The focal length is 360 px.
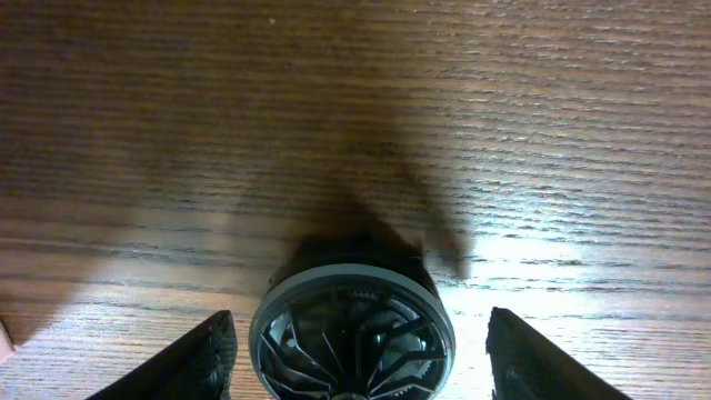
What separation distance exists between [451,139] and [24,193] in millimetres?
118

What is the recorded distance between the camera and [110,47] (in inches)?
3.33

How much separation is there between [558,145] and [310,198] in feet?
0.218

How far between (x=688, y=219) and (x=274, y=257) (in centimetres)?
11.8

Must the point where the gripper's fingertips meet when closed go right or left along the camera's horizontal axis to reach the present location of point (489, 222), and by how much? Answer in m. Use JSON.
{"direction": "right", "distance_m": 0.039}

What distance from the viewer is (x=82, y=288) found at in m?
0.112

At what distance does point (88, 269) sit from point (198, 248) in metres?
0.036

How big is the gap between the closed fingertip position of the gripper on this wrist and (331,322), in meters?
0.013

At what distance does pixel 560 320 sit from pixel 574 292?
0.036 feet

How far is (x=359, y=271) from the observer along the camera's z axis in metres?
0.085

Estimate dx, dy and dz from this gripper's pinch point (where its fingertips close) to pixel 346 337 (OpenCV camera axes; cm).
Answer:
(-0.1, -0.3, -1.1)

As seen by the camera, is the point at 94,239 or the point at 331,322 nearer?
the point at 331,322

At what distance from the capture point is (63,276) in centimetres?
11.0

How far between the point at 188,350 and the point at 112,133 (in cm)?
5.9

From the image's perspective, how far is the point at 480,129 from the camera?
0.092 metres

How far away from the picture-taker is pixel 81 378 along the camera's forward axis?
0.415ft

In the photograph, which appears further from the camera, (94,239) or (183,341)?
(94,239)

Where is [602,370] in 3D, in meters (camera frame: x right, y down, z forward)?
(0.085, 0.059, 0.122)

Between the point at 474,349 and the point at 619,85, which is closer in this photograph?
the point at 619,85

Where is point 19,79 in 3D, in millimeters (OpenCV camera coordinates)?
(-82, -29, 88)

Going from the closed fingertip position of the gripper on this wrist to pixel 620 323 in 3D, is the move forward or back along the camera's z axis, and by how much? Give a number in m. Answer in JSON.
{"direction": "forward", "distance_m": 0.019}

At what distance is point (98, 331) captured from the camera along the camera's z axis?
118 millimetres

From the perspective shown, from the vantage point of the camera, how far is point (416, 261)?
0.342ft

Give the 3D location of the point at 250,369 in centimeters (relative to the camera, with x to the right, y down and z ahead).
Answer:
(-3.5, 5.9, 12.4)

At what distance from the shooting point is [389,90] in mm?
88
